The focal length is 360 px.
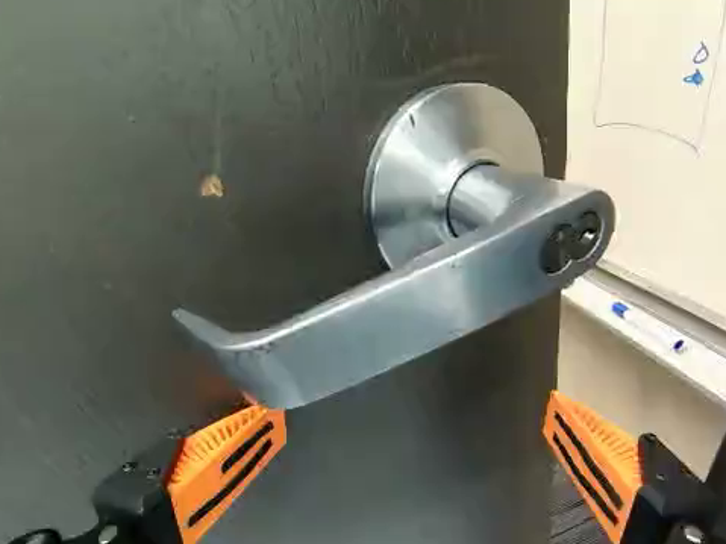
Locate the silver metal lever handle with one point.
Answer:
(397, 318)

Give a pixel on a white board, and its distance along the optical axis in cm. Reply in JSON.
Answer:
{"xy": [716, 32], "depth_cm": 40.7}

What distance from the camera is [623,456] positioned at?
0.371 ft

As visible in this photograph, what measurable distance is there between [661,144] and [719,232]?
149mm

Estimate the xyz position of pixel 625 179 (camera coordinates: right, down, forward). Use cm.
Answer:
(42.9, -15.2, 57.0)

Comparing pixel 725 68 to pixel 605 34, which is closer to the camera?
pixel 725 68

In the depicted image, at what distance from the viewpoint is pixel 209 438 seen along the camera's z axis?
0.137m

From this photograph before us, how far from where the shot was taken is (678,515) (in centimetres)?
9.0

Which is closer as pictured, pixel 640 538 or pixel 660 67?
pixel 640 538

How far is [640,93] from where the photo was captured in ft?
1.702

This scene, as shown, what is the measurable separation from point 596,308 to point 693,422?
30.8 cm

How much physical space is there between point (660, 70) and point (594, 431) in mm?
582

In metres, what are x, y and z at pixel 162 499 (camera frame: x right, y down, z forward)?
(-0.060, 0.069, 0.107)

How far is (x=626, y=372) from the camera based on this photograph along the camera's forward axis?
28.94 inches

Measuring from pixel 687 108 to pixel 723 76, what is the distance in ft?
0.170

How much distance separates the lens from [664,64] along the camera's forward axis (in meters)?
0.477

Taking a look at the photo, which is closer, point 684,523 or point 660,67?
point 684,523

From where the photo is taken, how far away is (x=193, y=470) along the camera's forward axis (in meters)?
0.120

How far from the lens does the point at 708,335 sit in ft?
1.521
